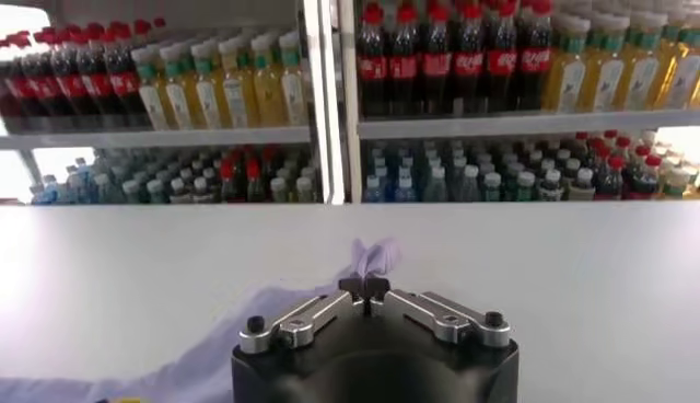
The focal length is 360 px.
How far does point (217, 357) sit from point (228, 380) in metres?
0.019

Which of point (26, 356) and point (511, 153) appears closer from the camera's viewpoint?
point (26, 356)

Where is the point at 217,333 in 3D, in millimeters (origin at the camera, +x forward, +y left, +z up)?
(232, 88, -81)

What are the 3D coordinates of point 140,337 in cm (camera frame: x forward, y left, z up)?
(23.2, 13.8, -8.5)

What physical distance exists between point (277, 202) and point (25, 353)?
0.758 m

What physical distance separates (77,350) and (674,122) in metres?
1.067

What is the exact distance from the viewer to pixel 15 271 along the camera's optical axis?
0.994 ft

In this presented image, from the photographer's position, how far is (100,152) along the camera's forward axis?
121.9cm

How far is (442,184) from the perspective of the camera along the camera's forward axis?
91.4 cm

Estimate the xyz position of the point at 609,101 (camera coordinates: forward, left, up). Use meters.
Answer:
(0.793, -0.563, 0.231)

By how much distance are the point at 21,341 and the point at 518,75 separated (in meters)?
0.894

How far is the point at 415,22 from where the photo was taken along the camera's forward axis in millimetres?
789

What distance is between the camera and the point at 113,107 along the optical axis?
0.923 meters

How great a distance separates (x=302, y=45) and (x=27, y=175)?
192.4 centimetres

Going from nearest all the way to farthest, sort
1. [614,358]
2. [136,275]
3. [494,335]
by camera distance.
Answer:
[494,335] < [614,358] < [136,275]

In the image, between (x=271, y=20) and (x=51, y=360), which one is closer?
(x=51, y=360)

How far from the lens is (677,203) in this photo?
1.092 feet

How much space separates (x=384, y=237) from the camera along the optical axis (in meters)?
0.313

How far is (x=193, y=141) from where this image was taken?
0.915m

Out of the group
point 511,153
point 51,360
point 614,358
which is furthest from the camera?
point 511,153

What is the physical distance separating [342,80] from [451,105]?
25.9 centimetres

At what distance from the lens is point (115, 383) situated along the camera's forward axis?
20.4 centimetres
